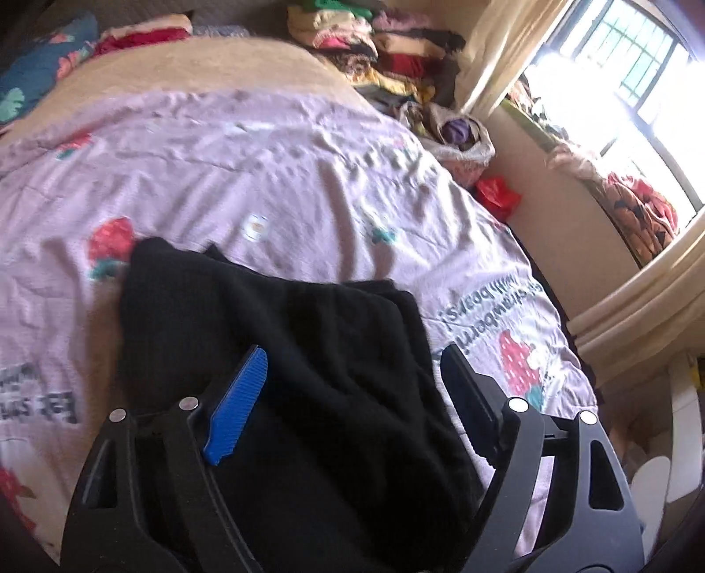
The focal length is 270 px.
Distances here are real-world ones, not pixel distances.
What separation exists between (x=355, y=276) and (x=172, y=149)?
0.953ft

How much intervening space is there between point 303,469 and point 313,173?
1.045 feet

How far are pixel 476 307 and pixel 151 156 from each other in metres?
0.44

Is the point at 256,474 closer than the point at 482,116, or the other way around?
the point at 256,474

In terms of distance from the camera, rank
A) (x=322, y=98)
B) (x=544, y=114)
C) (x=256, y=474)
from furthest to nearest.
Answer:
1. (x=544, y=114)
2. (x=322, y=98)
3. (x=256, y=474)

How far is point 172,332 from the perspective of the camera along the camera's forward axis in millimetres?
131

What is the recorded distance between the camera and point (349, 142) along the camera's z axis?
411mm

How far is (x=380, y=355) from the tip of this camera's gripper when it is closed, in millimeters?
46

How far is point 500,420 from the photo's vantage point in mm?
62

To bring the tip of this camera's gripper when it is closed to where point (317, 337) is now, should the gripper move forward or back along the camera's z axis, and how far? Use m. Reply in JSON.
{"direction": "forward", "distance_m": 0.032}

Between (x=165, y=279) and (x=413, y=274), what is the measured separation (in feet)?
0.75

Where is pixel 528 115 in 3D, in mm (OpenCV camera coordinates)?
(1103, -1037, 1196)

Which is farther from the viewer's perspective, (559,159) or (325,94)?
(559,159)

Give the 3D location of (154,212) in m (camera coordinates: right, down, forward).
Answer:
(-0.196, -0.068, 0.211)

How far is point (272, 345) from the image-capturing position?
147 mm

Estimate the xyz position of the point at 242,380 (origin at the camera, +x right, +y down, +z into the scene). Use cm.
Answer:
(-4.0, 3.6, 8.9)

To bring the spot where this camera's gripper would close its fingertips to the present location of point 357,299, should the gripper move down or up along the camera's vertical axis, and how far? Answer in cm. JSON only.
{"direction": "up", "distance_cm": 2.2}

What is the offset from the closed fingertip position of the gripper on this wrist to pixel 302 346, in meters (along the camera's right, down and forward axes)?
(-0.030, 0.005, 0.029)

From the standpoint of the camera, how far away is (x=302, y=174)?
319 millimetres

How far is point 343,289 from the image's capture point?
0.19 meters

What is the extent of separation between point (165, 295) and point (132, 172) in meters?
0.21

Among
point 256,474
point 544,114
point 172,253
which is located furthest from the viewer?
point 544,114

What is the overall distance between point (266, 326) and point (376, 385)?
0.07 meters

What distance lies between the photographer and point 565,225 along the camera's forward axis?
1126mm

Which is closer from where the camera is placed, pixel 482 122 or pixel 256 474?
pixel 256 474

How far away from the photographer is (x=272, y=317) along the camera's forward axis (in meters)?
0.16

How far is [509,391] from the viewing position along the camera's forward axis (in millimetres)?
243
